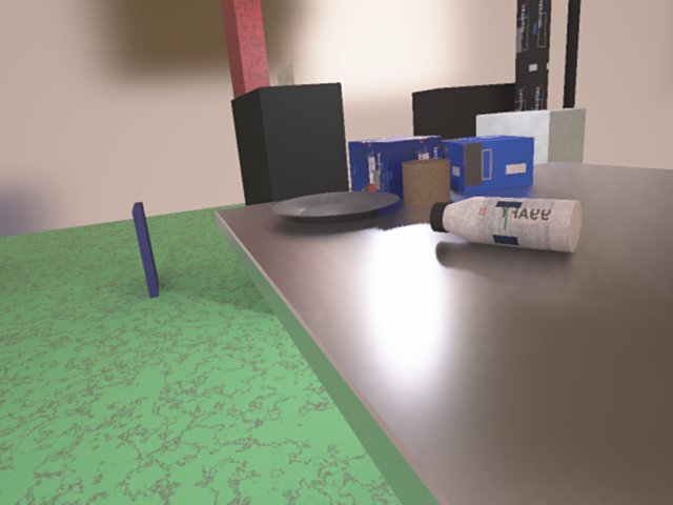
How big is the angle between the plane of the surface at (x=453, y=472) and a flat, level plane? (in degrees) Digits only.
0
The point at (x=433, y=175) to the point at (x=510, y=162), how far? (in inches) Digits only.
6.0
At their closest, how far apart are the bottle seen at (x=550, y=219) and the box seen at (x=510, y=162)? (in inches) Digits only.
9.9
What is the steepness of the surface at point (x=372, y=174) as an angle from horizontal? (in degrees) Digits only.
90
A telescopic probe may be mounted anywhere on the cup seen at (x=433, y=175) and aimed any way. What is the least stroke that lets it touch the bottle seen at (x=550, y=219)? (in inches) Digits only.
6.5
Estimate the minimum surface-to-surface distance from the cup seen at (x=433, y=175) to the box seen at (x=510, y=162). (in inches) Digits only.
1.6
